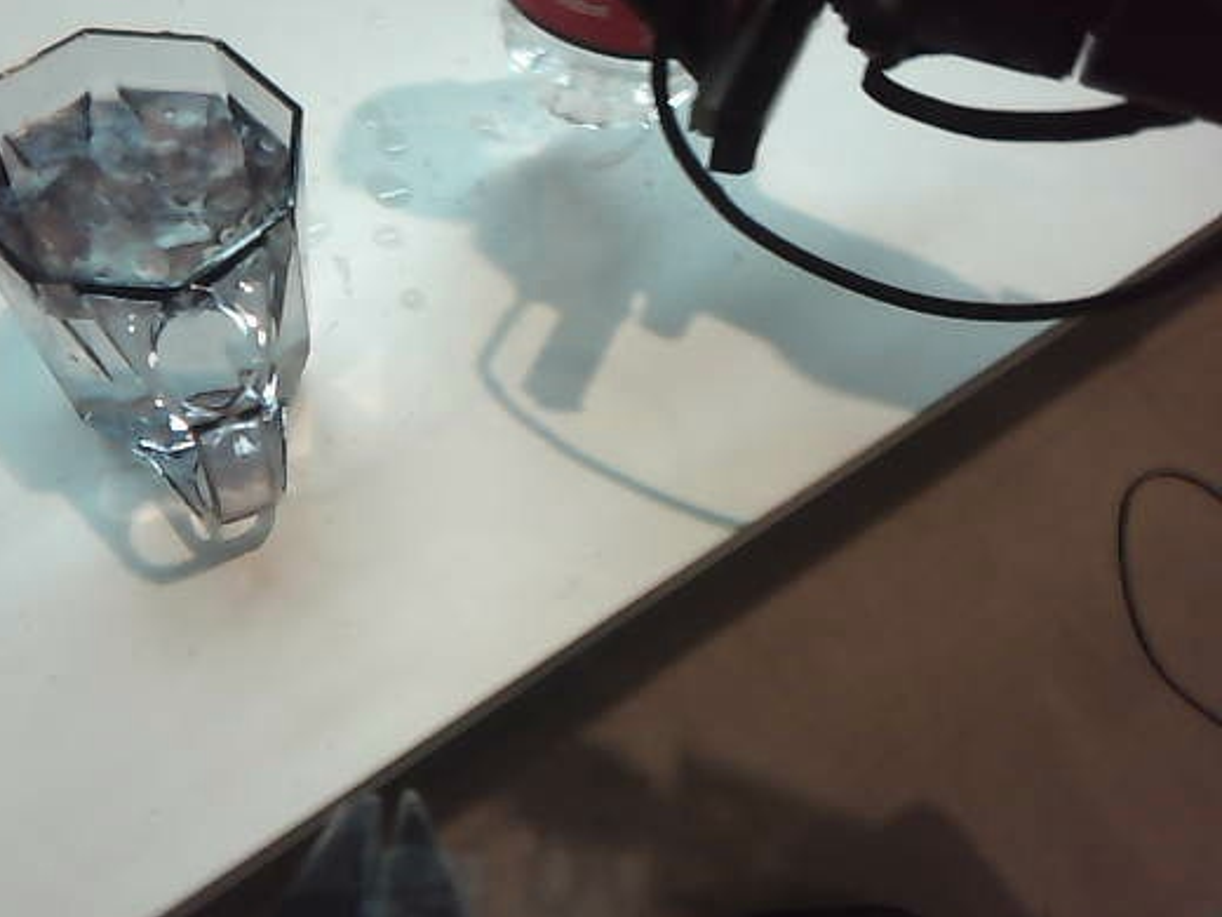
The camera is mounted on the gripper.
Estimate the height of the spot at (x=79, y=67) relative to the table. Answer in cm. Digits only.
10.0
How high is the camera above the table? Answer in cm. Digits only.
29.7
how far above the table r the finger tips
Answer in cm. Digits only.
19.5
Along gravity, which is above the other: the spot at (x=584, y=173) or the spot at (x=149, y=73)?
spot at (x=149, y=73)
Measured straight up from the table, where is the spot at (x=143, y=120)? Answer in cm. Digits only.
8.2
